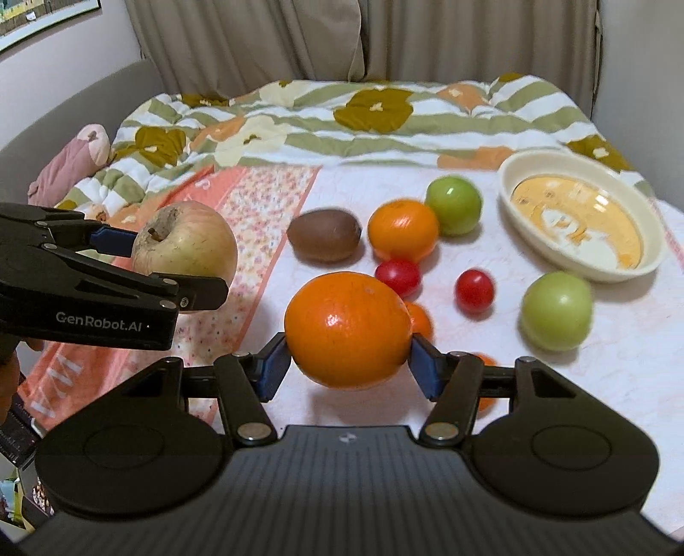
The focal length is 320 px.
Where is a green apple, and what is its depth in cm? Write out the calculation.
Location: (454, 205)
Edge pixels: (442, 176), (469, 234)
Span in the image = √((469 - 442)² + (234 - 176)²) = 64 px
True span ≈ 5.5 cm
Depth = focal length · true span / span in the image = 320 · 5.5 / 64 = 27.5 cm
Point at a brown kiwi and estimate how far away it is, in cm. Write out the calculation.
Location: (323, 234)
Edge pixels: (288, 240), (361, 234)
Span in the image = √((361 - 288)² + (240 - 234)²) = 73 px
True span ≈ 6.3 cm
Depth = focal length · true span / span in the image = 320 · 6.3 / 73 = 27.6 cm
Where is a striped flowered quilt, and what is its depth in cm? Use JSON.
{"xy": [384, 124], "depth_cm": 84.9}
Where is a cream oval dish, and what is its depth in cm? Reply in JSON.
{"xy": [513, 188], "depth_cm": 30.0}
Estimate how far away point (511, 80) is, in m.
0.91
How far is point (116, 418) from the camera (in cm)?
5.0
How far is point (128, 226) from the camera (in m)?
0.68
